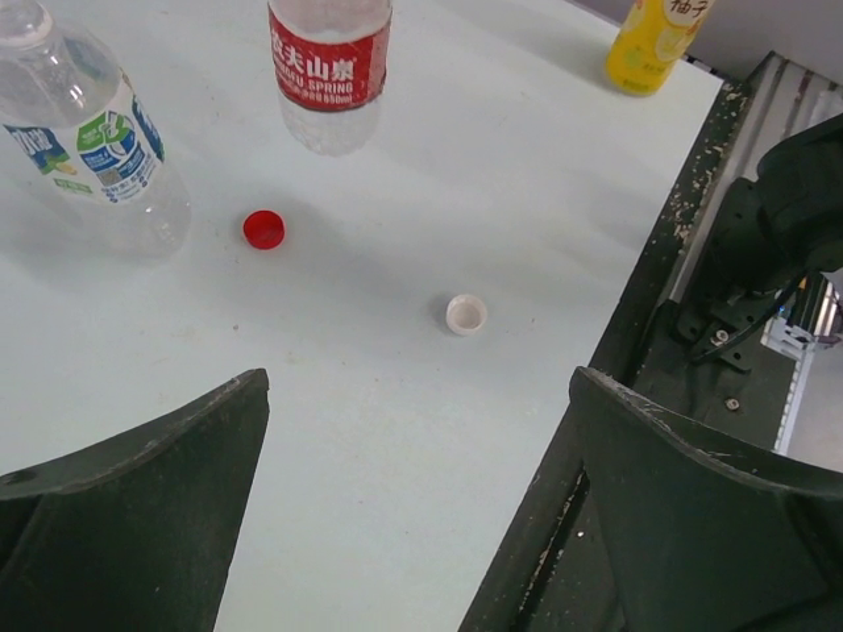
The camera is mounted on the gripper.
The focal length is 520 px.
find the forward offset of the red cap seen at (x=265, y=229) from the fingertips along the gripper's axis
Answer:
Around 24.3 cm.
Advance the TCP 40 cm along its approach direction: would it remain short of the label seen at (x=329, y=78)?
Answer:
No.
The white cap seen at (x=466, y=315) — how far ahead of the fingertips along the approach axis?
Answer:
Around 18.4 cm.
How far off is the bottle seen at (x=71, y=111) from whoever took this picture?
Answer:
Around 27.5 cm.
